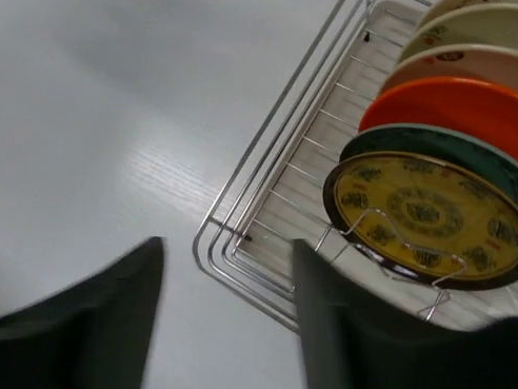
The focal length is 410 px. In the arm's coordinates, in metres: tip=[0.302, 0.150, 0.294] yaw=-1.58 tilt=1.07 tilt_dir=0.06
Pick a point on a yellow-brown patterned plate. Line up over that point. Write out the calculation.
Yellow-brown patterned plate: at (432, 220)
Where the gripper would land: (273, 265)
Gap right in the picture ≈ 0.126 m
Gap up in the picture ≈ 0.030 m
Picture right, in the arm's axes = (cos(yaw), sin(yaw)) = (cos(-1.58), sin(-1.58)) = (-0.009, -1.000)
Picture up, in the arm's axes = (-sin(yaw), cos(yaw)) = (1.000, -0.009)
Move = gap right * picture right + gap up * picture up = 0.126 * (-0.009, -1.000) + 0.030 * (1.000, -0.009) = (0.029, -0.126) m
New position = tip + move = (0.302, 0.150) + (0.029, -0.126) = (0.331, 0.024) m
Length of the move = sqrt(0.029^2 + (-0.126)^2) = 0.129 m
Lined up to begin with (within 0.02 m)? 0.129 >= 0.02, so no
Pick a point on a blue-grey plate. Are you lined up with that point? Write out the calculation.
Blue-grey plate: at (502, 171)
Where the gripper would land: (273, 265)
Gap right in the picture ≈ 0.149 m
Gap up in the picture ≈ 0.050 m
Picture right, in the arm's axes = (cos(yaw), sin(yaw)) = (cos(-1.58), sin(-1.58)) = (-0.009, -1.000)
Picture up, in the arm's axes = (-sin(yaw), cos(yaw)) = (1.000, -0.009)
Move = gap right * picture right + gap up * picture up = 0.149 * (-0.009, -1.000) + 0.050 * (1.000, -0.009) = (0.049, -0.149) m
New position = tip + move = (0.302, 0.150) + (0.049, -0.149) = (0.351, 0.001) m
Length of the move = sqrt(0.049^2 + (-0.149)^2) = 0.157 m
Lined up (within 0.02 m)? 0.157 >= 0.02, so no
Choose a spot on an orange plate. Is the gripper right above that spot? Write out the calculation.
Orange plate: at (472, 118)
Where the gripper would land: (273, 265)
Gap right in the picture ≈ 0.142 m
Gap up in the picture ≈ 0.091 m
Picture right, in the arm's axes = (cos(yaw), sin(yaw)) = (cos(-1.58), sin(-1.58)) = (-0.009, -1.000)
Picture up, in the arm's axes = (-sin(yaw), cos(yaw)) = (1.000, -0.009)
Move = gap right * picture right + gap up * picture up = 0.142 * (-0.009, -1.000) + 0.091 * (1.000, -0.009) = (0.090, -0.143) m
New position = tip + move = (0.302, 0.150) + (0.090, -0.143) = (0.392, 0.007) m
Length of the move = sqrt(0.090^2 + (-0.143)^2) = 0.169 m
Lined up (within 0.02 m)? 0.169 >= 0.02, so no
